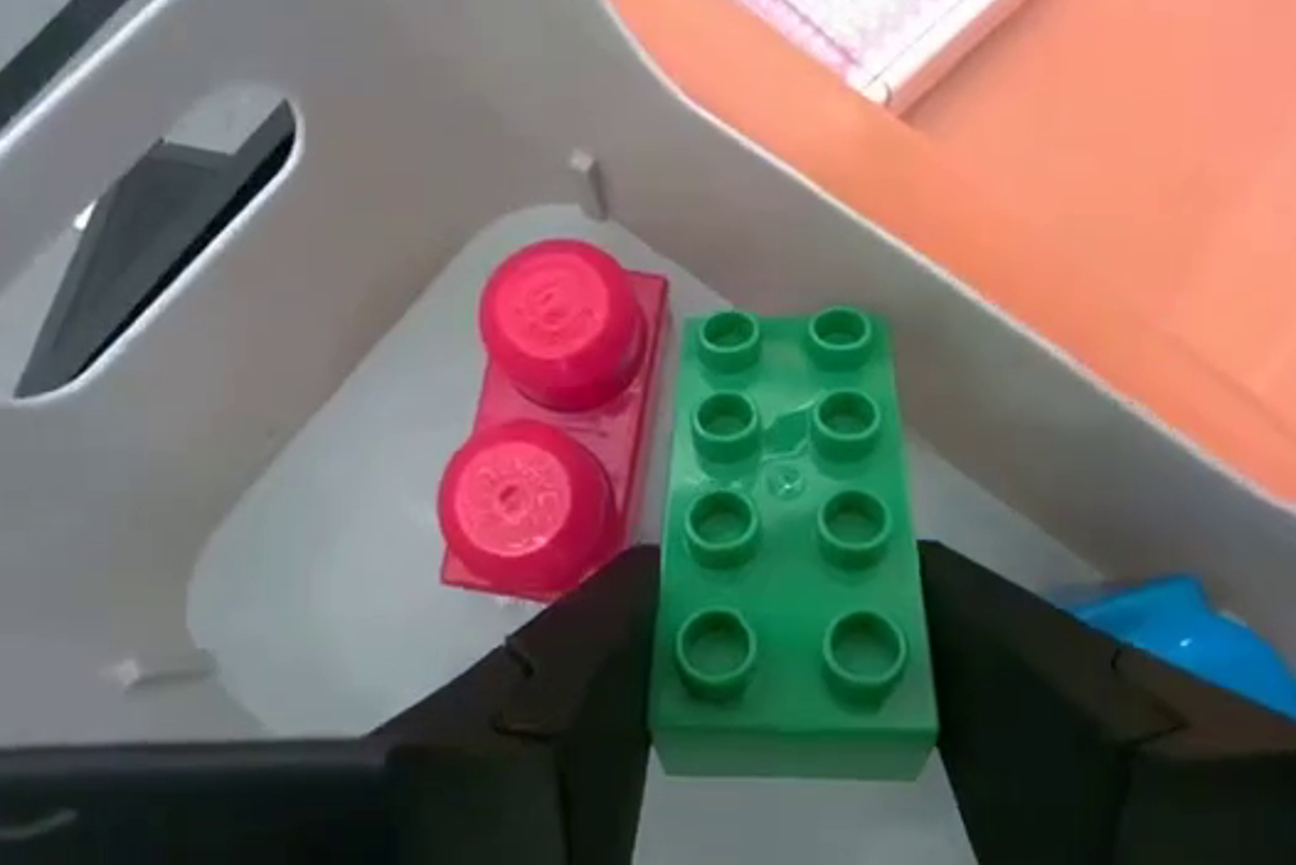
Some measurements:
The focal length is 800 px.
Let me know the depth of the green brick. Answer: 8.6 cm.
Width across the green brick, please. Answer: 3.0 cm.
Report the longest visible dimension of the green brick. Answer: 6.2 cm.
